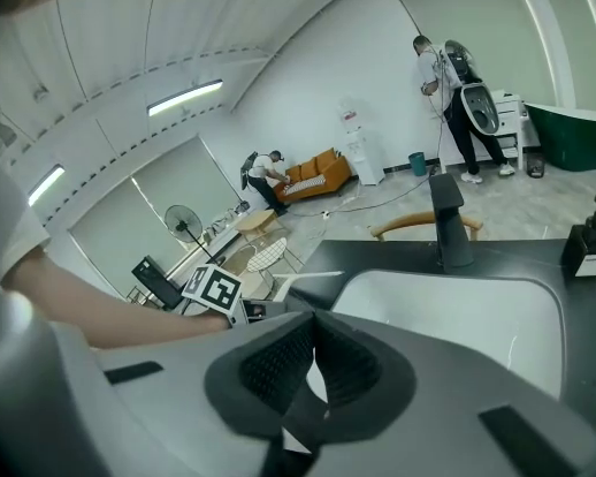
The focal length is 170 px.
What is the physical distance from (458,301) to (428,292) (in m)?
0.063

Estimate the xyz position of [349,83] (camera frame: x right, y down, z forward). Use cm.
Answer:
(67.1, -215.8, 183.8)

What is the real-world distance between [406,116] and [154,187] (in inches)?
179.39

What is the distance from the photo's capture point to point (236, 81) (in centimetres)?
261.9

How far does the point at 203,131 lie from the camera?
3368 mm

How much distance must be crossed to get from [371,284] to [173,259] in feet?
13.171

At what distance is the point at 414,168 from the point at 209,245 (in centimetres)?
387.8

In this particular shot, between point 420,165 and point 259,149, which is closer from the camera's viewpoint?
point 420,165

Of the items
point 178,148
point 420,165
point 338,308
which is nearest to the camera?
point 338,308

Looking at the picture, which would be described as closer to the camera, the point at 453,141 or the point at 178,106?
the point at 453,141

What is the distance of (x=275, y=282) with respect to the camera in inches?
70.66

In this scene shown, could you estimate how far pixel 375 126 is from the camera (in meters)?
2.053

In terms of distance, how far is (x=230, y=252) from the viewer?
11.136 feet

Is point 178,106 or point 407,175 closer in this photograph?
point 407,175

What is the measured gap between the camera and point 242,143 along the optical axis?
3.923 meters

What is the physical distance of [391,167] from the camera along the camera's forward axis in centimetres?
232.0

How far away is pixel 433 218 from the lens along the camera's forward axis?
495 mm

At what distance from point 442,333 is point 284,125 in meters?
3.665

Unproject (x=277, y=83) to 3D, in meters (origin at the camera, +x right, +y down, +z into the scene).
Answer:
(-0.419, -2.712, 2.426)

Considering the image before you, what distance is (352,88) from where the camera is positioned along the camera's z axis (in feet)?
6.100

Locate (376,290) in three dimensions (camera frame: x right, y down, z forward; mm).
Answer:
(186, 128, 383)

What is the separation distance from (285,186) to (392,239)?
110.72 inches

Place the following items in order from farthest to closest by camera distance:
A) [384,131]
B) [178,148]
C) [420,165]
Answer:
1. [178,148]
2. [384,131]
3. [420,165]
